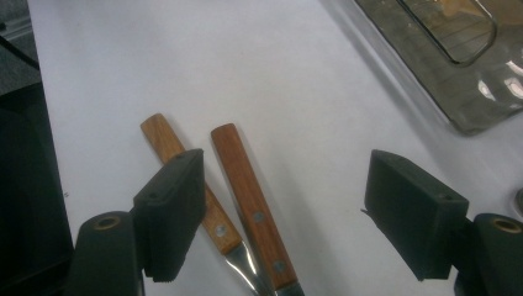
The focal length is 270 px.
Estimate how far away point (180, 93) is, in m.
0.190
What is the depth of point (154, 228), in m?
0.067
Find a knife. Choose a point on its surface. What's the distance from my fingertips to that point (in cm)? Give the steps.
Where the fingertips would meet: pixel (282, 168), depth ≈ 11.2 cm
Knife: pixel (268, 246), depth ≈ 13.9 cm
Ahead = object depth − fingertip depth = 13.9 − 11.2 = 2.7 cm
Right of the fingertips ≈ -0.5 cm
Down from the fingertips ≈ 4.2 cm
Distance = √(ahead² + right² + down²) = √(2.7² + (-0.5)² + 4.2²) = 5.0 cm
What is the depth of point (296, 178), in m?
0.166
